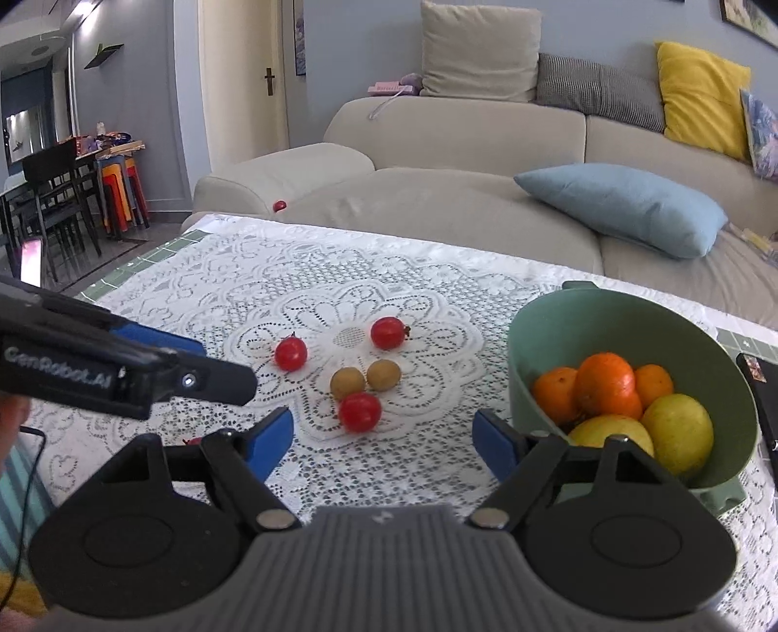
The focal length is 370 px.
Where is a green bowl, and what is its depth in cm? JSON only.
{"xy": [565, 325], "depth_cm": 27.4}
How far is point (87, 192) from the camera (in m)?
2.245
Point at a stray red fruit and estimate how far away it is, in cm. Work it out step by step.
Pixel: (360, 409)
Edge pixels: (338, 412), (381, 412)
Size in the image = 381 − 338 = 43 px
Actual size ≈ 3.2 cm
Depth = focal length × actual size ÷ size in the image = 370 × 3.2 ÷ 43 = 27.5 cm
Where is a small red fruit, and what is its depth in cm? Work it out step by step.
Pixel: (290, 356)
Edge pixels: (279, 366), (303, 342)
Size in the image = √((303 − 279)² + (366 − 342)²) = 34 px
Actual size ≈ 3.1 cm
Depth = focal length × actual size ÷ size in the image = 370 × 3.1 ÷ 34 = 33.7 cm
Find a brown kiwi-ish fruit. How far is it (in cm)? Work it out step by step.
Pixel: (384, 374)
Edge pixels: (366, 375), (401, 375)
Size in the image = 401 − 366 = 35 px
Actual size ≈ 2.8 cm
Depth = focal length × actual size ÷ size in the image = 370 × 2.8 ÷ 35 = 29.6 cm
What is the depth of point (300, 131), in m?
2.681
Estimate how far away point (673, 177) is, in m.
0.844
